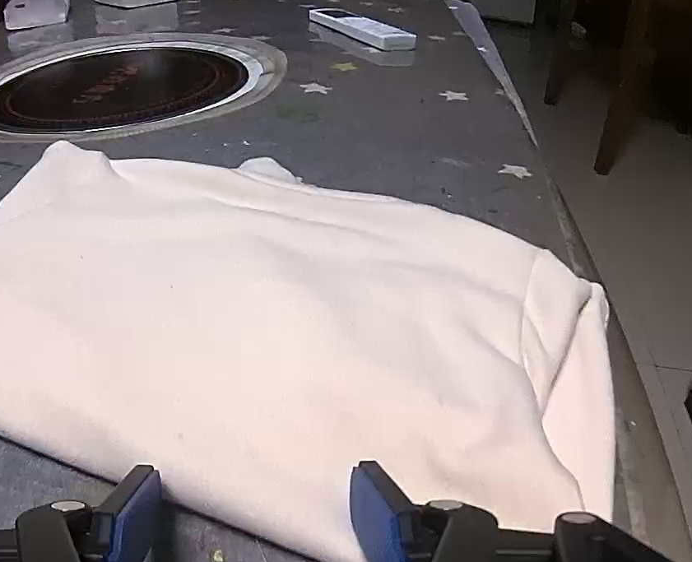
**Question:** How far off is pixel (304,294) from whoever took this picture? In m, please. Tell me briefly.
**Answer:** I'd say 0.212 m.

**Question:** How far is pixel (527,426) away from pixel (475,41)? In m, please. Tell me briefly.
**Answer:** Looks like 0.619 m.

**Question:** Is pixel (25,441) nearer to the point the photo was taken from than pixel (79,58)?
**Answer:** yep

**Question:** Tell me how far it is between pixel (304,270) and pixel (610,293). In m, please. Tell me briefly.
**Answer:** About 1.452 m apart.

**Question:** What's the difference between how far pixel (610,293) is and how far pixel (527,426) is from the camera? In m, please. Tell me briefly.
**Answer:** Depth difference is 1.327 m.

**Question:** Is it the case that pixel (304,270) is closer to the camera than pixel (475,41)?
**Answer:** yep

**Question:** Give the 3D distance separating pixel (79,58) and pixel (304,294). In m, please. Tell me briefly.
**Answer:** roughly 0.489 m

